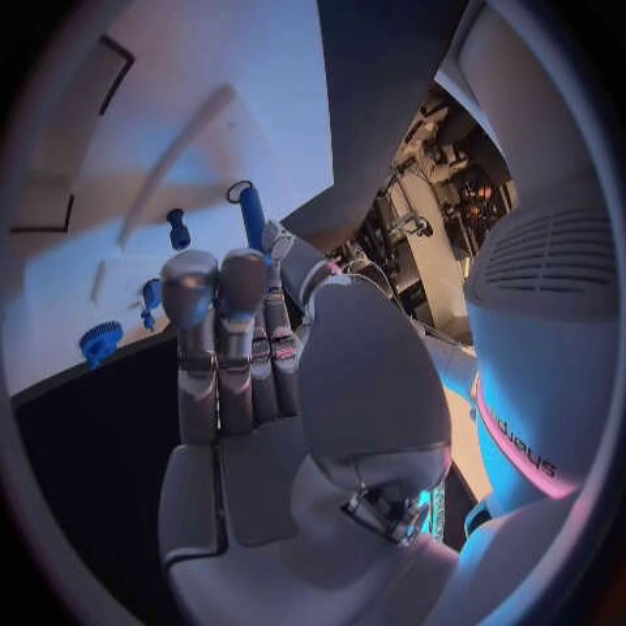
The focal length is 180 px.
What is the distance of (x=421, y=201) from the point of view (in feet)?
7.002

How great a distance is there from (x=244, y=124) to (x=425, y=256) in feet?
9.992

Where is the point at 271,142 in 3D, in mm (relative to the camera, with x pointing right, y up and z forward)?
(-26, 95, 98)

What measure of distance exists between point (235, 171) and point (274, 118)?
3.9cm

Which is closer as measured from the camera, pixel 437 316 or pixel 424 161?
pixel 424 161

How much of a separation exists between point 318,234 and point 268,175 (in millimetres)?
263

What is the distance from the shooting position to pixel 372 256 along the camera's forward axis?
0.615 meters

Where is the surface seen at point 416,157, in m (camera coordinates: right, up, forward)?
(1.445, 1.678, 1.734)

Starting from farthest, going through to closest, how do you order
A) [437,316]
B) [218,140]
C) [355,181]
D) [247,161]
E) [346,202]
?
[437,316] → [346,202] → [355,181] → [247,161] → [218,140]

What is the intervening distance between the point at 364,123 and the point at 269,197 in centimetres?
10.8

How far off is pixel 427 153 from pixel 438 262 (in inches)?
55.36

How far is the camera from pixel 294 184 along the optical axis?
16.0 centimetres

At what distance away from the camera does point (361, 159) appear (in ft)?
0.587

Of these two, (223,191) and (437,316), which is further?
(437,316)

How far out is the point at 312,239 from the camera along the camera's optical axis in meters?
0.384

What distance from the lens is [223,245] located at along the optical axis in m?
0.181

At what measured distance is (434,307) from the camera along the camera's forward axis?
2.564 meters

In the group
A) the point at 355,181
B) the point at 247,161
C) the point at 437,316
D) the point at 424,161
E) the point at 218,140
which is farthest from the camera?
the point at 437,316

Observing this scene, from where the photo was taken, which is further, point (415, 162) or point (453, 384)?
point (415, 162)

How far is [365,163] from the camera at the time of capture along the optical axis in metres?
0.192

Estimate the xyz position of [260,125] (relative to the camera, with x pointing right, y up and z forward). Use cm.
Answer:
(-3.0, 9.1, 8.1)

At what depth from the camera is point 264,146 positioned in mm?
97

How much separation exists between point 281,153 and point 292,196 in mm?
68
